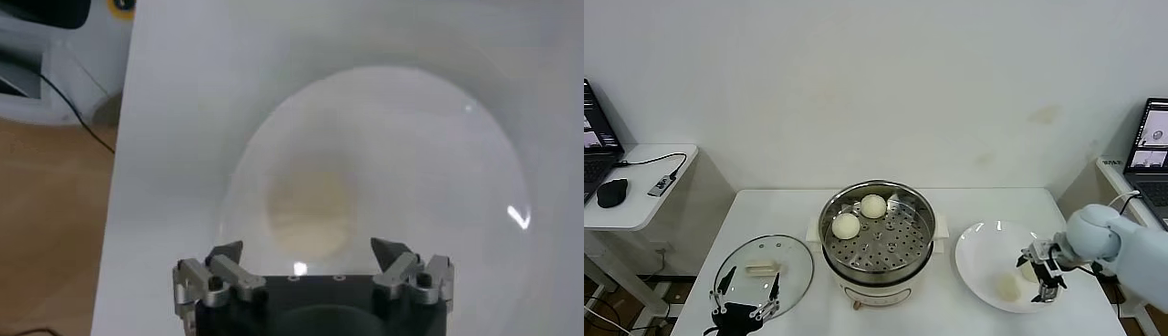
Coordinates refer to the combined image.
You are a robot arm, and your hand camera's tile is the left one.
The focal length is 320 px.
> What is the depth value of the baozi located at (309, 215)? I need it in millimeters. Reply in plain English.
The baozi located at (309, 215) sits 295mm from the camera.
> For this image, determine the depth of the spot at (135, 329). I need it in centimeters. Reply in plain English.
The depth of the spot at (135, 329) is 27.4cm.
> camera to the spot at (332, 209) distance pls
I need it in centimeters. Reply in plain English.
Relative to the camera, the spot at (332, 209) sits at a depth of 29.9cm.
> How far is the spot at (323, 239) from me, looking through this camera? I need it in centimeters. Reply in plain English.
Along the camera's viewing axis, the spot at (323, 239) is 29.8cm out.
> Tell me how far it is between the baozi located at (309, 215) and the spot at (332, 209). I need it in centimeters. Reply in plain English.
The actual distance between the baozi located at (309, 215) and the spot at (332, 209) is close to 2.4cm.
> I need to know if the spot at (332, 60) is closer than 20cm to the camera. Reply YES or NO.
NO
